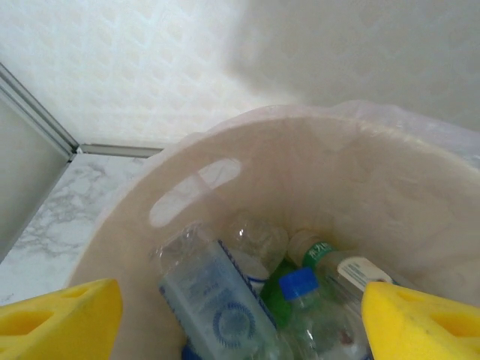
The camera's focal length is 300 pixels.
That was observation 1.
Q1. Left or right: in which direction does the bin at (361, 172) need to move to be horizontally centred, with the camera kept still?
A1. left

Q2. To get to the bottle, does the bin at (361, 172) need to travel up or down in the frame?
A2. down

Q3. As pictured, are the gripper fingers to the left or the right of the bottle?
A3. left

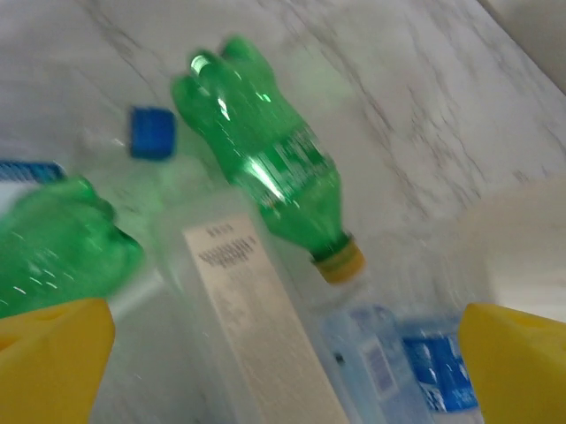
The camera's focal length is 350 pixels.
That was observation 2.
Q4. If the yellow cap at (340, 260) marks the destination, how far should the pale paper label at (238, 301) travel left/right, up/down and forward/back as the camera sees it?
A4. 5.5 cm right, 0.9 cm up, 5.9 cm forward

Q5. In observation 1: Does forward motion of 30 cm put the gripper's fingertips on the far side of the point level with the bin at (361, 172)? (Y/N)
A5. Y

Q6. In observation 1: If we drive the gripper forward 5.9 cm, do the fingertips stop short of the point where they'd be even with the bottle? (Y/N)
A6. Y

